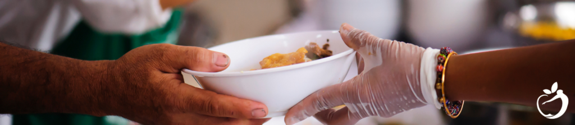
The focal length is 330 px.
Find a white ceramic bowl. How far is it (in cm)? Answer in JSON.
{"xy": [278, 78], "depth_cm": 30.9}
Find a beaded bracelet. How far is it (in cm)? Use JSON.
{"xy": [440, 81], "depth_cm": 31.2}
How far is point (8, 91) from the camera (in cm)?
43.3
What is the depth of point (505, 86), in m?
0.288
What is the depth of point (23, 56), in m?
0.452
